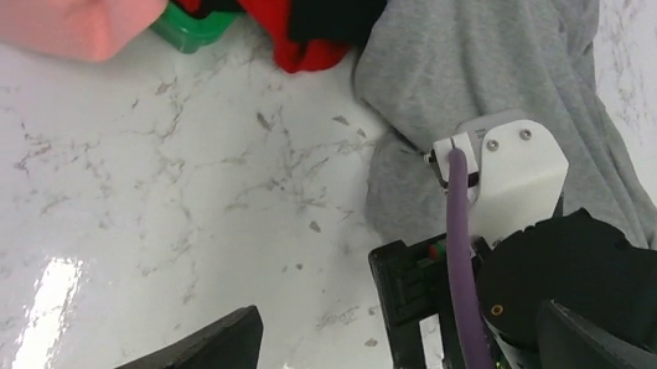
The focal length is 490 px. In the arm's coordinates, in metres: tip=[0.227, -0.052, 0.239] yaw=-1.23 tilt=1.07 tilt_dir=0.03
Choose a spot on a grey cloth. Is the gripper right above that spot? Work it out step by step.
Grey cloth: pixel (476, 39)
Going straight down, the gripper lands at: (245, 316)
Offset right in the picture ~ 0.187 m
Offset up in the picture ~ 0.247 m
Picture right, in the arm's axes = (cos(yaw), sin(yaw)) = (cos(-1.23), sin(-1.23)) = (0.334, -0.942)
Picture up, in the arm's axes = (-sin(yaw), cos(yaw)) = (0.942, 0.334)
Move = offset right * picture right + offset up * picture up = 0.187 * (0.334, -0.942) + 0.247 * (0.942, 0.334) = (0.295, -0.094) m
Target = tip + move = (0.227, -0.052) + (0.295, -0.094) = (0.522, -0.146) m
Length of the move = sqrt(0.295**2 + (-0.094)**2) = 0.310 m
Lined up (within 0.02 m)? 0.310 >= 0.02, so no
